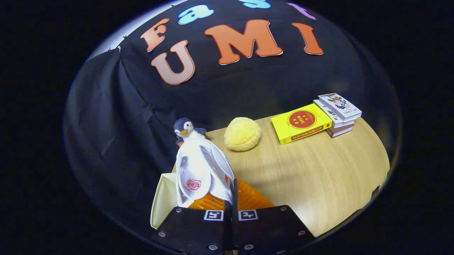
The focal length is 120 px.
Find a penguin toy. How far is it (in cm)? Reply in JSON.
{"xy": [186, 129], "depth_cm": 51.5}
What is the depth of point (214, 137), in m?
0.651
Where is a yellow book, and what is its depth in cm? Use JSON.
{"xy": [301, 123], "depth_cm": 44.2}
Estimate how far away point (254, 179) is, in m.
0.381
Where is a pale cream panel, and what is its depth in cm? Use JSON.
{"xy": [161, 205], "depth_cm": 25.3}
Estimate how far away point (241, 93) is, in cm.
64.0
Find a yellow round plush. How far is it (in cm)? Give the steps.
Location: (243, 134)
Opposite edges: (224, 134), (261, 134)
Size in pixels = 261 - 224 = 37 px
Physical size: about 15.4 cm
Distance = focal length * physical size / size in pixels = 120 * 15.4 / 37 = 49.9 cm
